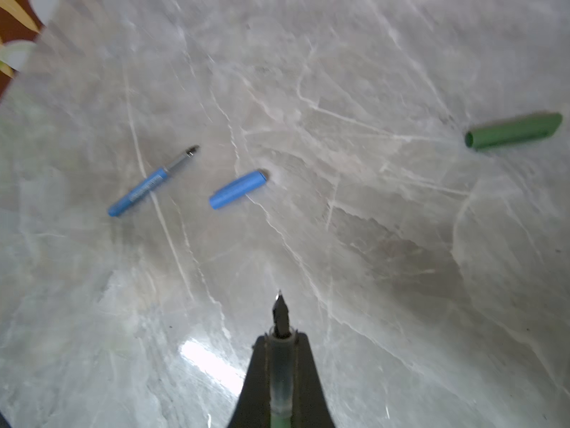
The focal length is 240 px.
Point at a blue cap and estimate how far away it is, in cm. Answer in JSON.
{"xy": [238, 189], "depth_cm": 22.7}
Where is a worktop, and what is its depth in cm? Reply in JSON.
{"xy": [378, 259], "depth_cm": 19.2}
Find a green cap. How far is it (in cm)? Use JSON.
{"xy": [514, 130], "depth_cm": 17.9}
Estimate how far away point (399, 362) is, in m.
0.174
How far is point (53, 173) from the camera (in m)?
0.315
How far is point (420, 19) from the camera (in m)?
0.228
